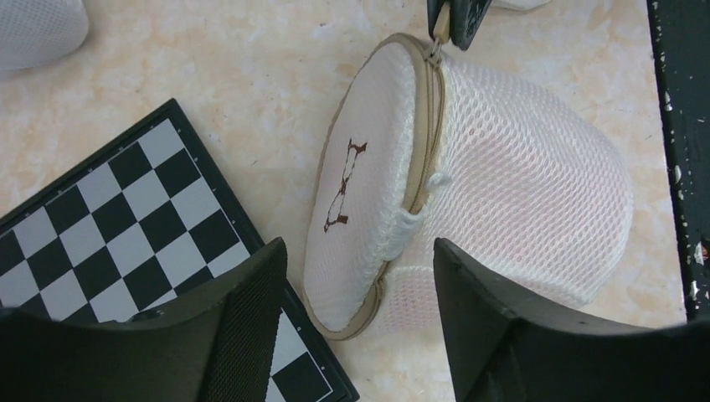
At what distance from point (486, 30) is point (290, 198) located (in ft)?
0.802

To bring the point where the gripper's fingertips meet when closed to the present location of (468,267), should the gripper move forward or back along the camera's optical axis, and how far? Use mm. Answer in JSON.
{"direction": "back", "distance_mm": 40}

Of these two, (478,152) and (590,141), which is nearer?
(478,152)

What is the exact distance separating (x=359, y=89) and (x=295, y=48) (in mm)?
195

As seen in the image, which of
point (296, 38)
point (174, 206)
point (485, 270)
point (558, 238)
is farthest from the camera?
point (296, 38)

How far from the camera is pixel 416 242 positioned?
0.567ft

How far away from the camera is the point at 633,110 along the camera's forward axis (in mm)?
312

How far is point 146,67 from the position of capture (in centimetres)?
38.2

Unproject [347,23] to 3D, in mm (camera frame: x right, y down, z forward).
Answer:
(-14, -179, 363)

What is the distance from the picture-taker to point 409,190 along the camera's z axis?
141 mm

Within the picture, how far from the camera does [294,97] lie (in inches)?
13.93

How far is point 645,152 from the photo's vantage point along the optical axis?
0.304 m

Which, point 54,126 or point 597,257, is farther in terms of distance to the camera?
point 54,126

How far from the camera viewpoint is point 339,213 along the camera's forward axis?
0.634 ft

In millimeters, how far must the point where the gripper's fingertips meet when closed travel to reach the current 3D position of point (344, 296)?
35

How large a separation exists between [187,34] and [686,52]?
1.566ft

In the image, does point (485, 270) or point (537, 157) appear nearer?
point (485, 270)

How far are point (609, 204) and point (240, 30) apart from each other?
367mm

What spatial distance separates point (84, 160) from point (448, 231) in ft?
1.158

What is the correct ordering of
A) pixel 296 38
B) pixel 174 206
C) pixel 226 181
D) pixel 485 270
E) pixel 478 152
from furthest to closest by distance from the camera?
pixel 296 38 > pixel 226 181 > pixel 174 206 > pixel 478 152 > pixel 485 270

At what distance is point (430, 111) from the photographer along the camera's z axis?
143 mm

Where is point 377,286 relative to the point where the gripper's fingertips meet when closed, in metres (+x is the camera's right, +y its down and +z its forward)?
(0.007, 0.019, 0.013)

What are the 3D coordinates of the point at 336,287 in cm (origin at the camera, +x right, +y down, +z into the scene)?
(-1.2, 4.3, 18.2)

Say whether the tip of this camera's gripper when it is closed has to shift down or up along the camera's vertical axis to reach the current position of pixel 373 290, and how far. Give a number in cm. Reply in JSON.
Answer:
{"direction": "down", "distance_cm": 2.1}

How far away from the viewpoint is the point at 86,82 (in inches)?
15.29

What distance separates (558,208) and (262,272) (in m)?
0.164

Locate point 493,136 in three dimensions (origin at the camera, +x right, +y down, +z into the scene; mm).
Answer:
(62, -30, 168)
